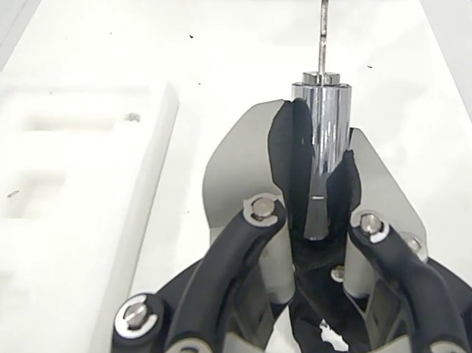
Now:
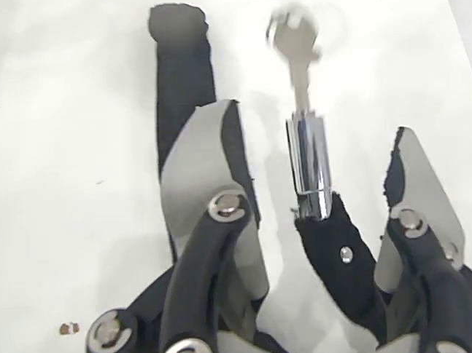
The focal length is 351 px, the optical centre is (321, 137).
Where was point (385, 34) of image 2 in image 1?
[426, 156]
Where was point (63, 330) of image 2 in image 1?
hidden
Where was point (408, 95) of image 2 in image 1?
[444, 200]
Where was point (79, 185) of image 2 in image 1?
hidden
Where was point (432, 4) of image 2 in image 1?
[460, 131]
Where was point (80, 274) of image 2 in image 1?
hidden
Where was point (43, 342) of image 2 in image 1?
out of view
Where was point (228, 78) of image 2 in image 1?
hidden
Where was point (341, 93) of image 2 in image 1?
hidden
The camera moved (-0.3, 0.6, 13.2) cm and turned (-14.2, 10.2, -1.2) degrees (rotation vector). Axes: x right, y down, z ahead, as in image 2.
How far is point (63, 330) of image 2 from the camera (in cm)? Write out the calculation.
Same point in image 1: hidden, so can't triangulate
Estimated depth ≈ 16.9 cm
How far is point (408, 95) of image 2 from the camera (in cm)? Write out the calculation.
Same point in image 1: (444, 200)
Lens distortion: small
Without the rotation = (444, 200) rotated by (14.2, -10.2, 1.2) degrees = (376, 113)
Shift in x = 376 - 408 = -32 px
Pixels from centre = 376 - 321 = 55 px
Depth = (focal length × move right - pixels from centre × move ahead) / shift = (351 × (-0.3) - 55 × 13.2) / (-32) = (-105.3 - 726) / (-32) = -831.3 / (-32) = 26.0 cm
